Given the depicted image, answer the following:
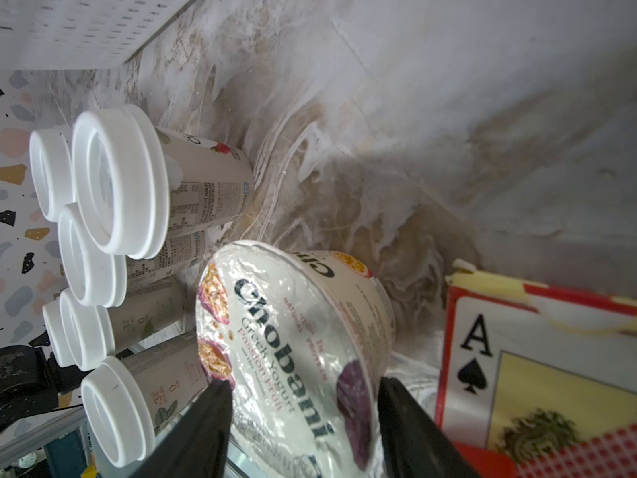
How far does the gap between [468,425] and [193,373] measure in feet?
0.65

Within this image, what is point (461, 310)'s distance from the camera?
96 mm

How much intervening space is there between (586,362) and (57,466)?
1162 mm

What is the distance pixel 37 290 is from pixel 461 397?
85.0 centimetres

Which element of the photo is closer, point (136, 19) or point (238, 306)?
point (238, 306)

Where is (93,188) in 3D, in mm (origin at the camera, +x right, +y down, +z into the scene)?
(-124, -26, 143)

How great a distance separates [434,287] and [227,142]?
0.508ft

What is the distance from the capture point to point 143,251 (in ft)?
0.42

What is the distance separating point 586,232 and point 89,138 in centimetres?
20.8

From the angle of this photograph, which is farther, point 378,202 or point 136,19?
point 136,19

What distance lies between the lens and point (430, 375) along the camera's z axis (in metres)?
0.13

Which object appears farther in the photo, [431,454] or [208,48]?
[208,48]

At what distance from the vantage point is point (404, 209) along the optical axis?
0.12m

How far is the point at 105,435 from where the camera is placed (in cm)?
19.2

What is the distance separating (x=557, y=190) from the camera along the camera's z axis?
9.3cm

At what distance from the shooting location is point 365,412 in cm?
7.8

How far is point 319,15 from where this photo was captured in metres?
0.13

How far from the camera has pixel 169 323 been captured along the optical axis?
25.3 cm

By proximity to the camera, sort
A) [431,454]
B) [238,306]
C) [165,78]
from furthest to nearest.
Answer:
[165,78] > [238,306] > [431,454]

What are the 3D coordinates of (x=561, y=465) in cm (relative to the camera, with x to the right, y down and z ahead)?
(7.4, 6.5, 8.7)

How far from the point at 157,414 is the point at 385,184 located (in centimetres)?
20.8

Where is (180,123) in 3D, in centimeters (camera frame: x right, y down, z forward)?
(-11.3, -8.8, 21.5)

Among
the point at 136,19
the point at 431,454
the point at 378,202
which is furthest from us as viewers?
the point at 136,19
